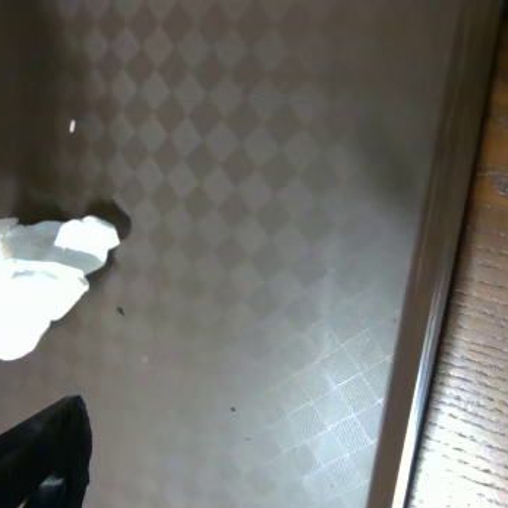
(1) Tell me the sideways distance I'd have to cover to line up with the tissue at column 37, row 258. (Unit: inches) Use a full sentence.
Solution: The side-to-side move that centers the gripper on the tissue at column 37, row 258 is 4.9 inches to the left.
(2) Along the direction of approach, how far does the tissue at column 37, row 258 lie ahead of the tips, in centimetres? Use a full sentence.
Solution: Along where the gripper points, the separation between its tips and the tissue at column 37, row 258 is 12.6 centimetres.
